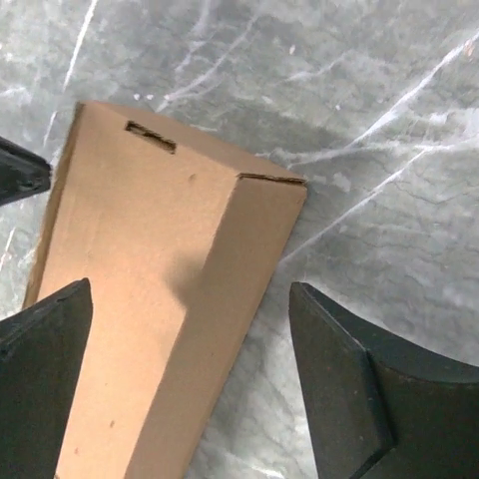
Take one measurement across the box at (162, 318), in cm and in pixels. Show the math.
Real span ≈ 11.0 cm
Opposite edges: (35, 263), (236, 351)
Span in pixels = √((236 - 35)² + (351 - 263)²) = 219 px
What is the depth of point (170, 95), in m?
0.231
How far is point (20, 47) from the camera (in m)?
0.323
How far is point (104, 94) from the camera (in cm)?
26.4
